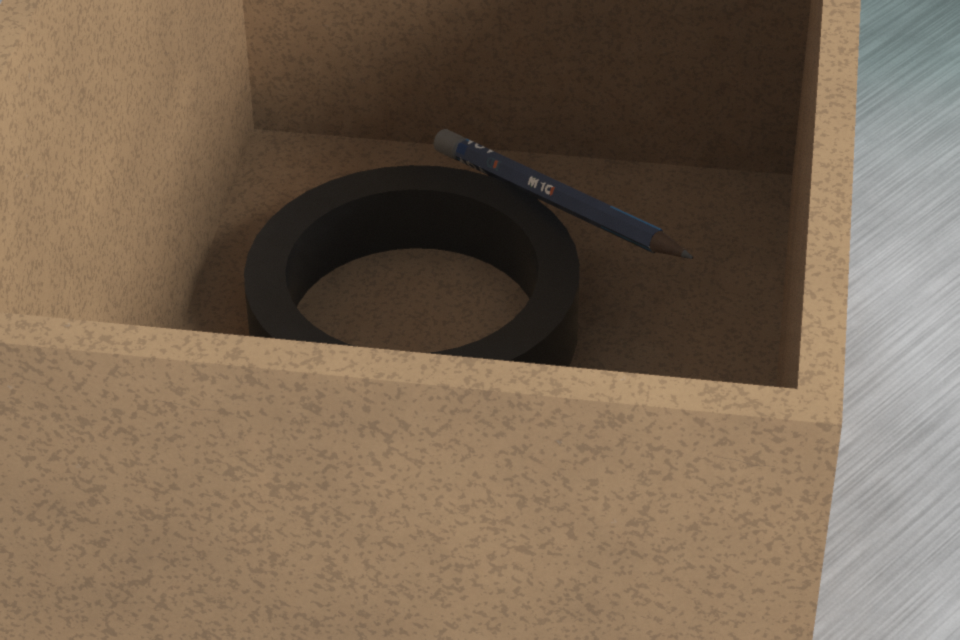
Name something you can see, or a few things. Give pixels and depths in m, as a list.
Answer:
- pencil (558, 194): 0.698 m

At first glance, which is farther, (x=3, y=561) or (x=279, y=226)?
(x=279, y=226)

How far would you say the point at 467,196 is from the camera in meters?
0.709

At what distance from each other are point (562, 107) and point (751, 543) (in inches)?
12.61

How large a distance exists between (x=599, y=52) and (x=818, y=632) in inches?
8.51

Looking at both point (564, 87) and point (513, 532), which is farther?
point (564, 87)

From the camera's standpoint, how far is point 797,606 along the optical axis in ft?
1.519

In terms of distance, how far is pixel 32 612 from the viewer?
0.501m

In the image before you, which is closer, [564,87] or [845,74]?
[845,74]

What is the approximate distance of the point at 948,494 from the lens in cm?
64.9

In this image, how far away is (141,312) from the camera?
65.3 cm

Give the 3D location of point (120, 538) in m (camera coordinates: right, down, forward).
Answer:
(-0.076, 0.046, 0.480)

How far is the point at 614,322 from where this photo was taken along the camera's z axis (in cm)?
70.1

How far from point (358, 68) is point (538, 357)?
0.142m

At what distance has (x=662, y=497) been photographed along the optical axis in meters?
0.448

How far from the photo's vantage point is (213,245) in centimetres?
73.0

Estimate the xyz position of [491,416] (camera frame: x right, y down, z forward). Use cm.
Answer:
(0.2, 1.9, 44.0)

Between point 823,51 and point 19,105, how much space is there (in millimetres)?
186
